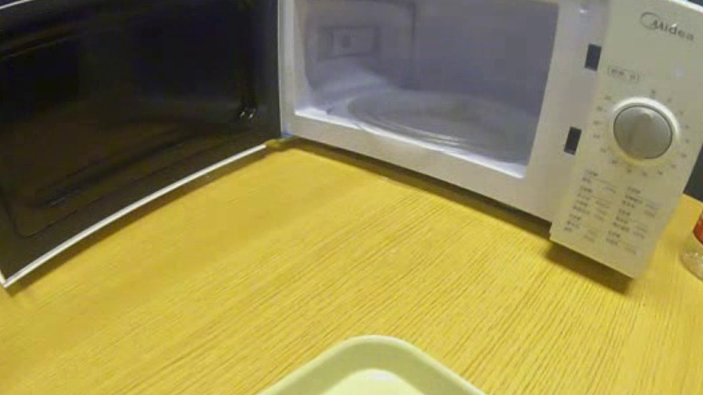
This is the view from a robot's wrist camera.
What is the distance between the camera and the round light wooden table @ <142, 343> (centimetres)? 21.0
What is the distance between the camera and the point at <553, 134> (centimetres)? 29.8
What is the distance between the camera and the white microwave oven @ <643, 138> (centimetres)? 22.3
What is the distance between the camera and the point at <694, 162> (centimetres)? 20.8
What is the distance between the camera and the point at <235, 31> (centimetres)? 37.3
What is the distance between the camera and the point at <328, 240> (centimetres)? 30.7
